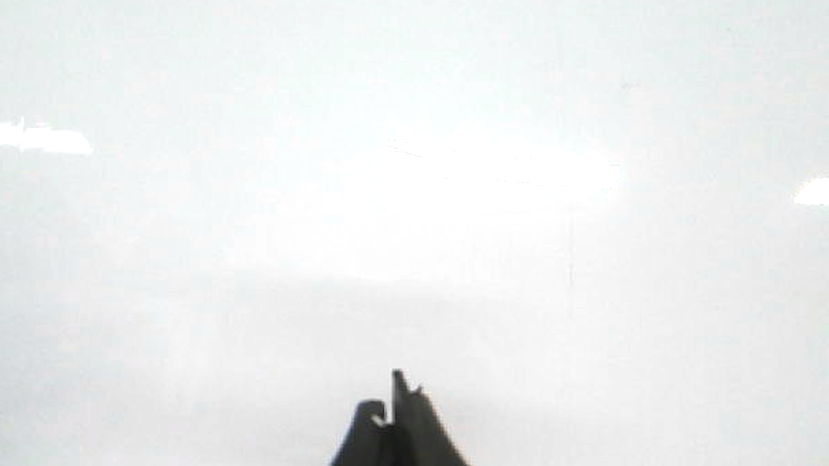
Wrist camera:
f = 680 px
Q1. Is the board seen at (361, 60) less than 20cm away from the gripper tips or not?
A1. no

